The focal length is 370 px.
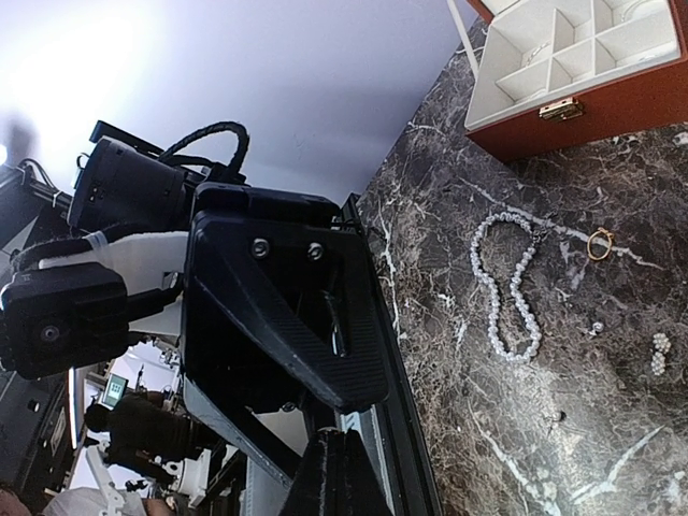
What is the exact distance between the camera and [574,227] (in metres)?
0.247

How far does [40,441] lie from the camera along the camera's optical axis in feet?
7.589

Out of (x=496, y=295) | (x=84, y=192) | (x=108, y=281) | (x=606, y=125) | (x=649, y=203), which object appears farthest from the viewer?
(x=496, y=295)

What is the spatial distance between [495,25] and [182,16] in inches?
20.74

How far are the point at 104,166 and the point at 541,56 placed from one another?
1.439 ft

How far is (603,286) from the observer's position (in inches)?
8.15

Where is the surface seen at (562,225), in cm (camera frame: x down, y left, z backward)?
(-2.7, -18.5, -25.9)

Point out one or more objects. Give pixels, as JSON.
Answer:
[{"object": "pearl strand", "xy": [515, 357]}]

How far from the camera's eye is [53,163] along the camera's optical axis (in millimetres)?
637

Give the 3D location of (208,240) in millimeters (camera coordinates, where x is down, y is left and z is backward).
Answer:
(-6, 42, -117)

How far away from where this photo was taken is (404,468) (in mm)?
308

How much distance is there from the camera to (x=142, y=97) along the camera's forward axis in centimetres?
60.1

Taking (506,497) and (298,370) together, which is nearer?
(298,370)

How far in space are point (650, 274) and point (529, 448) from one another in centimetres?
14.3

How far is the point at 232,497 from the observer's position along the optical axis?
2.260ft

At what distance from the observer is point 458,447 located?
26.7cm

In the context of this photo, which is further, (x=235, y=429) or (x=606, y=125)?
(x=606, y=125)

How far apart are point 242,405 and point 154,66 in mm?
680
